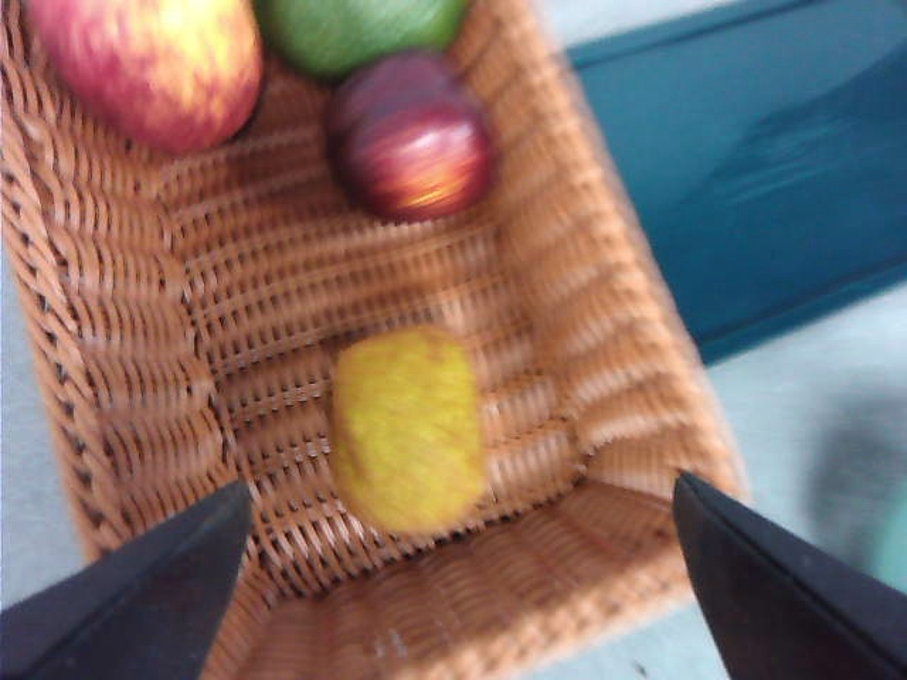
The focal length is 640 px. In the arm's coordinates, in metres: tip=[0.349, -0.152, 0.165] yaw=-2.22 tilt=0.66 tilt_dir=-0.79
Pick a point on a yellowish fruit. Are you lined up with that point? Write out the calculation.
Yellowish fruit: pixel (408, 428)
Going straight down, the gripper lands at: (440, 512)
Offset right in the image ≈ -0.011 m
Offset up in the image ≈ 0.026 m
Image right, in the arm's axes = (cos(yaw), sin(yaw)) = (cos(-2.22), sin(-2.22)) = (-0.605, -0.797)
Image up, in the arm's axes = (-sin(yaw), cos(yaw)) = (0.797, -0.605)
Move = offset right * image right + offset up * image up = -0.011 * (-0.605, -0.797) + 0.026 * (0.797, -0.605) = (0.027, -0.007) m
New position = tip + move = (0.349, -0.152) + (0.027, -0.007) = (0.376, -0.159) m
Distance to move = sqrt(0.027^2 + (-0.007)^2) = 0.028 m
Lined up (within 0.02 m)? 0.028 >= 0.02, so no
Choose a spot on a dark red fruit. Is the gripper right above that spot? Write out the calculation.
Dark red fruit: pixel (411, 149)
Going straight down, the gripper lands at: (440, 512)
Offset right in the image ≈ -0.011 m
Offset up in the image ≈ 0.122 m
Image right, in the arm's axes = (cos(yaw), sin(yaw)) = (cos(-2.22), sin(-2.22)) = (-0.605, -0.797)
Image up, in the arm's axes = (-sin(yaw), cos(yaw)) = (0.797, -0.605)
Move = offset right * image right + offset up * image up = -0.011 * (-0.605, -0.797) + 0.122 * (0.797, -0.605) = (0.104, -0.065) m
New position = tip + move = (0.349, -0.152) + (0.104, -0.065) = (0.453, -0.217) m
Distance to move = sqrt(0.104^2 + (-0.065)^2) = 0.123 m
Lined up (within 0.02 m)? 0.123 >= 0.02, so no
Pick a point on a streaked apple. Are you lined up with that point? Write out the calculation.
Streaked apple: pixel (141, 65)
Going straight down, the gripper lands at: (440, 512)
Offset right in the image ≈ -0.101 m
Offset up in the image ≈ 0.141 m
Image right, in the arm's axes = (cos(yaw), sin(yaw)) = (cos(-2.22), sin(-2.22)) = (-0.605, -0.797)
Image up, in the arm's axes = (-sin(yaw), cos(yaw)) = (0.797, -0.605)
Move = offset right * image right + offset up * image up = -0.101 * (-0.605, -0.797) + 0.141 * (0.797, -0.605) = (0.173, -0.005) m
New position = tip + move = (0.349, -0.152) + (0.173, -0.005) = (0.522, -0.157) m
Distance to move = sqrt(0.173^2 + (-0.005)^2) = 0.173 m
Lined up (within 0.02 m)? 0.173 >= 0.02, so no
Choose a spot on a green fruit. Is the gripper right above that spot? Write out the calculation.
Green fruit: pixel (356, 27)
Going straight down, the gripper lands at: (440, 512)
Offset right in the image ≈ -0.033 m
Offset up in the image ≈ 0.174 m
Image right, in the arm's axes = (cos(yaw), sin(yaw)) = (cos(-2.22), sin(-2.22)) = (-0.605, -0.797)
Image up, in the arm's axes = (-sin(yaw), cos(yaw)) = (0.797, -0.605)
Move = offset right * image right + offset up * image up = -0.033 * (-0.605, -0.797) + 0.174 * (0.797, -0.605) = (0.159, -0.079) m
New position = tip + move = (0.349, -0.152) + (0.159, -0.079) = (0.508, -0.231) m
Distance to move = sqrt(0.159^2 + (-0.079)^2) = 0.178 m
Lined up (within 0.02 m)? 0.178 >= 0.02, so no
